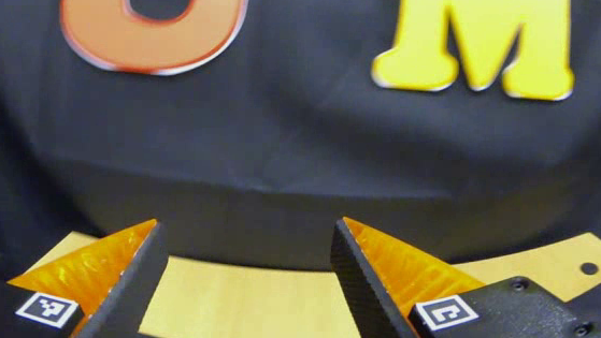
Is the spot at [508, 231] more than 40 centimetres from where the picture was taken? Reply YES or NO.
YES.
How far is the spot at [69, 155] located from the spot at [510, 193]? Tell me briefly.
Around 71.7 centimetres.
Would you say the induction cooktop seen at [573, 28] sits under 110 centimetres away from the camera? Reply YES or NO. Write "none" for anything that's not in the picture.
none
